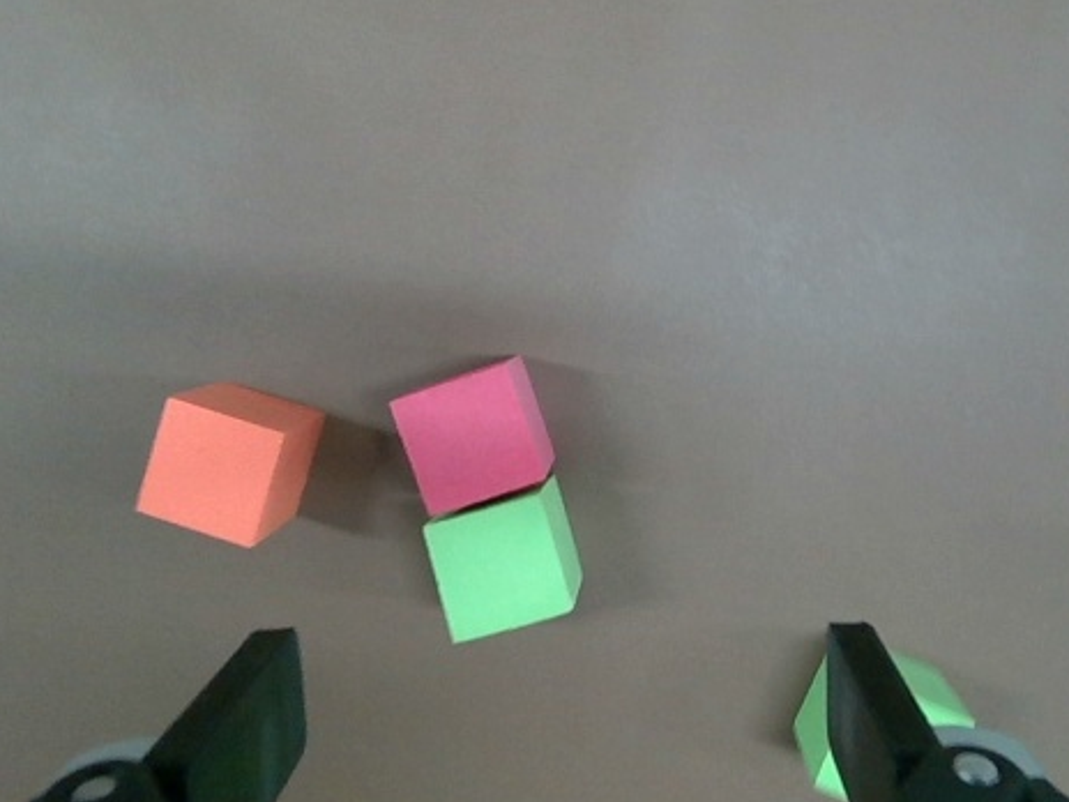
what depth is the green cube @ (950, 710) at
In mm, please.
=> 431 millimetres
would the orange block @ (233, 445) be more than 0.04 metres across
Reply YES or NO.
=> YES
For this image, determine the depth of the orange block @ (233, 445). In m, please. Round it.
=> 0.42 metres
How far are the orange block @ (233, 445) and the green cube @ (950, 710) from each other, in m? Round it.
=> 0.37 metres
